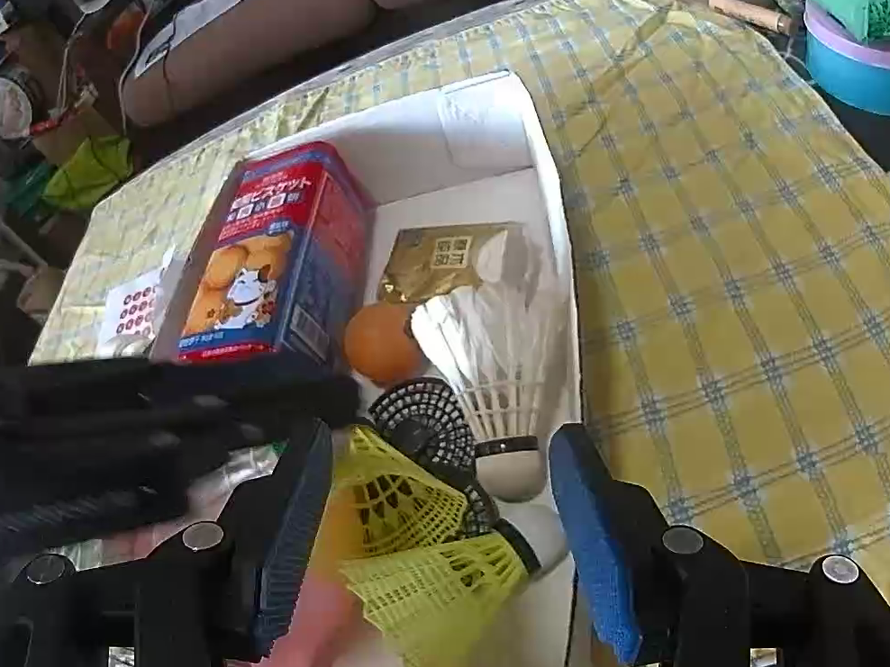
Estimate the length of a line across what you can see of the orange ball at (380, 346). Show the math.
Physical size ≈ 4.1 cm
Opposite edges: (371, 304), (390, 386)
Size in the image = √((390 - 371)² + (386 - 304)²) = 84 px
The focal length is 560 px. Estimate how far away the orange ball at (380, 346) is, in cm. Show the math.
Distance from the camera = focal length × physical size / size in the image = 560 × 4.1 / 84 = 27.3 cm
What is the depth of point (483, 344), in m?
0.216
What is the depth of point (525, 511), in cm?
19.6
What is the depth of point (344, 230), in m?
0.319
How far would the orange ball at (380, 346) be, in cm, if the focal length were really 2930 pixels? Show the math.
Distance from the camera = focal length × physical size / size in the image = 2930 × 4.1 / 84 = 143.0 cm
